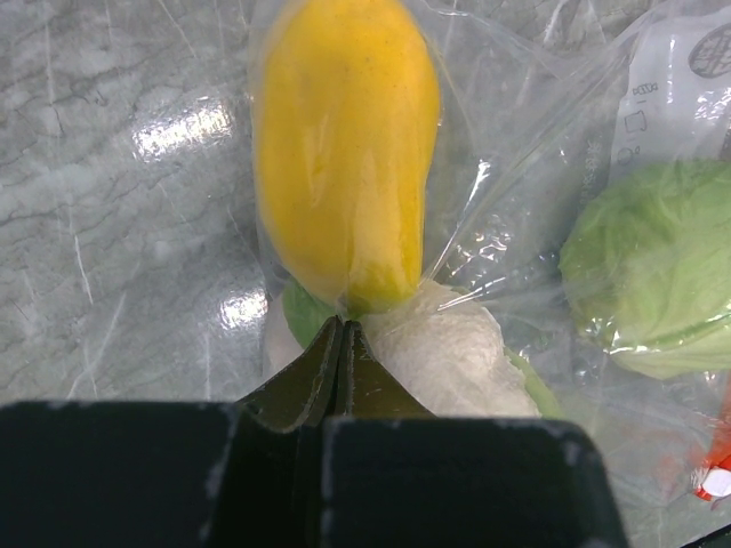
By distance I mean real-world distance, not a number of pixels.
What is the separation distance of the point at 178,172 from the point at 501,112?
15.0 cm

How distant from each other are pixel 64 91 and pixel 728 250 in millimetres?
280

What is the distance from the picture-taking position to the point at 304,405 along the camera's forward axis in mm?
79

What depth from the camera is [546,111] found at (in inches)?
8.50

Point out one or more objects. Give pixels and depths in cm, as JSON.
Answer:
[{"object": "white cauliflower", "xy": [451, 360], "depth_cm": 15.5}, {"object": "yellow oval fruit", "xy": [343, 148], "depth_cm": 13.3}, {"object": "green leafy ball", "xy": [657, 274], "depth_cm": 19.5}]

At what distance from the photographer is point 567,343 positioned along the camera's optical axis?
258 millimetres

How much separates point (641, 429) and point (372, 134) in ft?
0.94

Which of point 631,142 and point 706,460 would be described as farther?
point 706,460

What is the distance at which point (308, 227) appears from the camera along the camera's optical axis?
0.14 m

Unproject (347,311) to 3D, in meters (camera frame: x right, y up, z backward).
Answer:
(-0.005, -0.011, -0.145)

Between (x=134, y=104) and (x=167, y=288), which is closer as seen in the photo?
(x=134, y=104)

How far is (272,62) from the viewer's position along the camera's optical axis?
14.1cm

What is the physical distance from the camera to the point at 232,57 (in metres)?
0.18

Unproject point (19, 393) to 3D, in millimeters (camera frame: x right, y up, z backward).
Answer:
(-160, -54, -205)

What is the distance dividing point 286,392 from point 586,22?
22.1cm

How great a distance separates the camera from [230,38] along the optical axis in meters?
0.18

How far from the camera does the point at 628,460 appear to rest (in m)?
0.30

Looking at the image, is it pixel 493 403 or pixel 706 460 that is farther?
pixel 706 460
